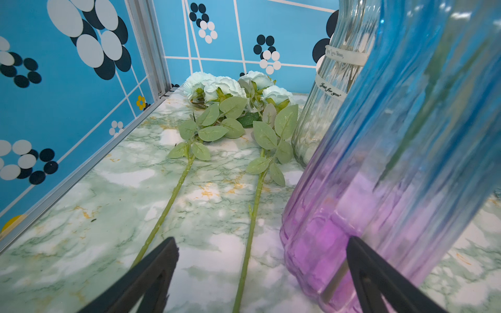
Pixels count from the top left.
- How close are the fingertips to the peony stem at (253,223), distance-wise, in cm? No need to be exact.
- 10 centimetres
